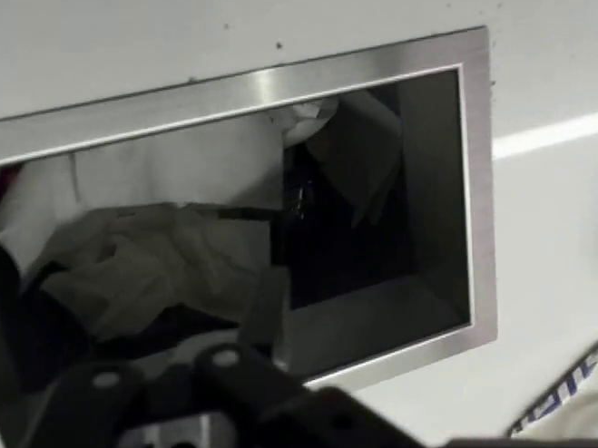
### Looking at this photo, what's the depth of the spot at (197, 412) (mm)? Tell me briefly.
Approximately 113 mm.

### Distance of the spot at (286, 101) from the lens (mm)? Tell me briefly.
The spot at (286, 101) sits about 309 mm away.

### How far is the spot at (249, 219) away from the spot at (197, 412) (mm)? Tell me briefly.
420 mm or so.

### From this vantage point, how far off is the spot at (480, 292) (mm)? Tell me briefly.
Estimated at 381 mm.

### Give the depth of the spot at (517, 407) relative to the camera. (Unit: mm) Tell me briefly.
Somewhere near 432 mm.

### In this picture, how far from the camera is the spot at (181, 187) (mm)? Tell me briefly.
It's about 489 mm away.

### The spot at (524, 236) — depth (mm)? Tell me briefly.
It's 383 mm away.

### Compute the norm of the vector from the spot at (286, 101) to the spot at (517, 407). (Unit: mm) Tell me briefly.
My estimate is 264 mm.

